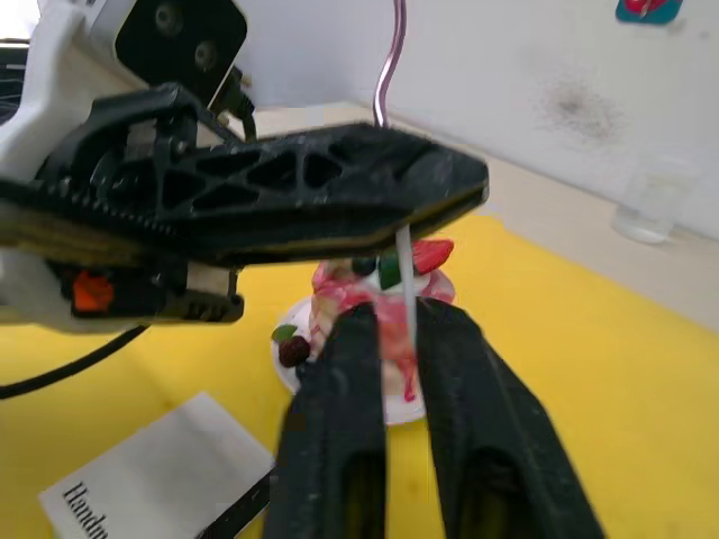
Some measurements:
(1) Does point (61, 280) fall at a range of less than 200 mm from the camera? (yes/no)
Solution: Yes.
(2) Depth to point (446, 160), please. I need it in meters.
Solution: Point (446, 160) sits about 0.090 m away.
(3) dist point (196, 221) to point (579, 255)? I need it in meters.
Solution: Roughly 0.487 m.
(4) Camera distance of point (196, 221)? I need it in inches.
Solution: Looks like 3.9 in.
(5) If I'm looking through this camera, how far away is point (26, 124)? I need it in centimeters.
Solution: Somewhere near 11.0 cm.
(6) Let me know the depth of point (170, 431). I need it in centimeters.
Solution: Depth: 22.4 cm.
